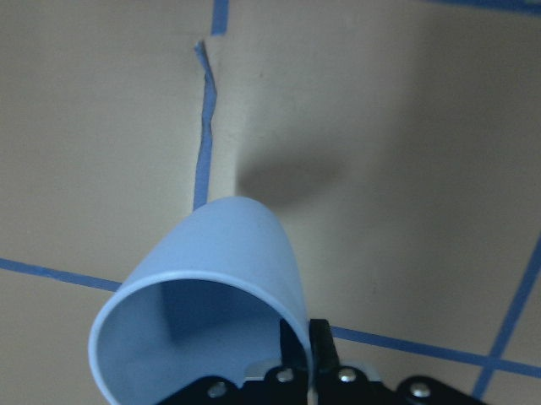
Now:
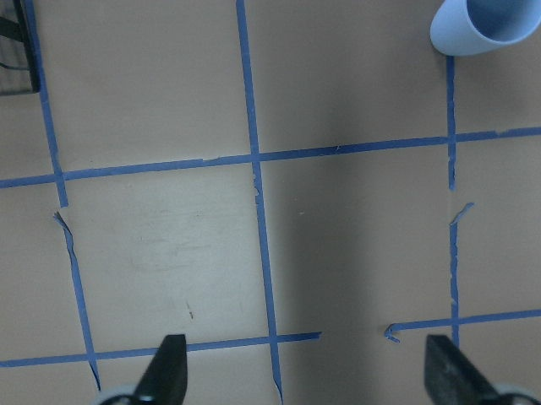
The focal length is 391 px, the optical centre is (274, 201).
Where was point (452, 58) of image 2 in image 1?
out of view
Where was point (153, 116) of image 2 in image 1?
out of view
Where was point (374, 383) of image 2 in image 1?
out of view
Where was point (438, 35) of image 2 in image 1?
out of view
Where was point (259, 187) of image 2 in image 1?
out of view
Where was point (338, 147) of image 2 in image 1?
out of view
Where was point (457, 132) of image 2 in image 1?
out of view
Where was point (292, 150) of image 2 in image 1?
out of view
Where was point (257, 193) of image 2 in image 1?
out of view
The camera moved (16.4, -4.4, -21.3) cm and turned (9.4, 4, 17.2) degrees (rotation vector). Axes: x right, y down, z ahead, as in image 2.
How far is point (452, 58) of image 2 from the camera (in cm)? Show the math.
Same point in image 1: out of view, so can't triangulate
Depth ~ 46.5 cm
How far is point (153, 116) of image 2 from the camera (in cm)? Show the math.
Same point in image 1: out of view, so can't triangulate
Depth ~ 46.9 cm
